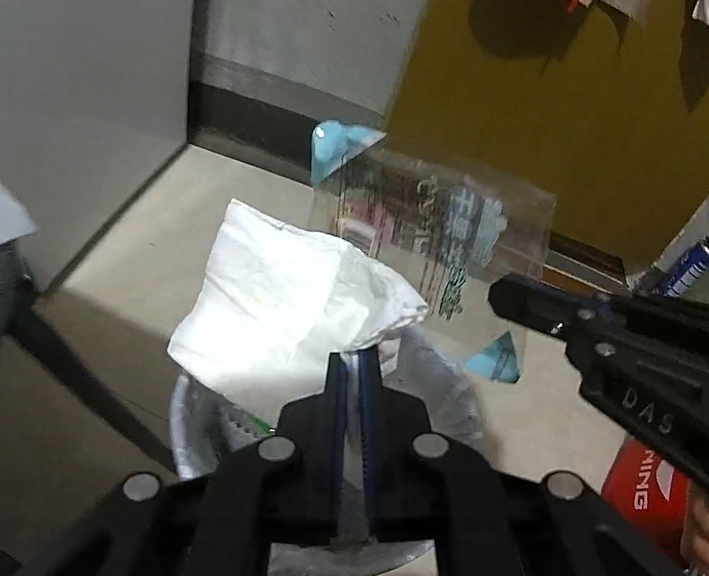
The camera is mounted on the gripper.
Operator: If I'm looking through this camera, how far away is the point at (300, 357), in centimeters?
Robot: 12.8 centimeters
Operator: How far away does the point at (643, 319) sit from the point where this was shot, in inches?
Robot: 6.0 inches
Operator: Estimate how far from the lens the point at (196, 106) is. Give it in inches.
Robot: 36.1 inches
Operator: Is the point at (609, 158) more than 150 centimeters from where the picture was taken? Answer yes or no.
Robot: no
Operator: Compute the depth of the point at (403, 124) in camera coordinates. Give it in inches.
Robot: 30.5 inches
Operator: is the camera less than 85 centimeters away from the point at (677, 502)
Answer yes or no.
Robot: yes
